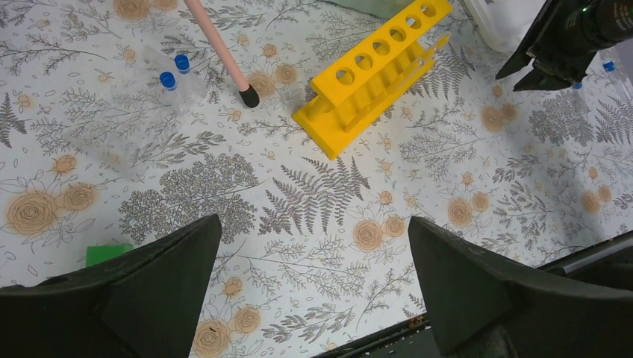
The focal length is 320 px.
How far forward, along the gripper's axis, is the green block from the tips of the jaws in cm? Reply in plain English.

Moving straight along its axis, the tool tip reaches the level of the green block after 5.8 cm.

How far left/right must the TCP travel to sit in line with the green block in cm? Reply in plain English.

The sideways correction needed to align the end effector with the green block is 20.2 cm to the left.

